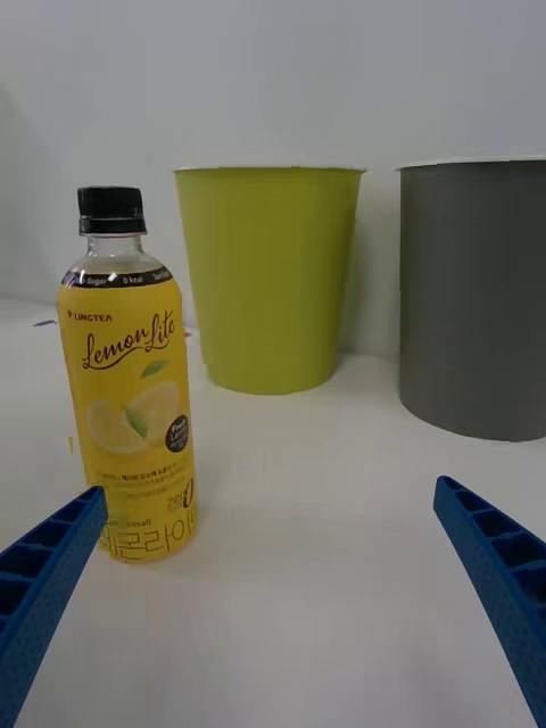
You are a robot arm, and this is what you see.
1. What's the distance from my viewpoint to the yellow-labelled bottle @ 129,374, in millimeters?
218mm
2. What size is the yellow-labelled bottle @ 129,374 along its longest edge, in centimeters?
20.3cm
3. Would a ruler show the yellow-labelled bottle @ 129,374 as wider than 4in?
nope
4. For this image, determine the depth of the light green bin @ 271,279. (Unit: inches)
17.0in
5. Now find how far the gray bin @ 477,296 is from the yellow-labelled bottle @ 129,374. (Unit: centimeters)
27.4cm
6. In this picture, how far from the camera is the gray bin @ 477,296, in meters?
0.351m
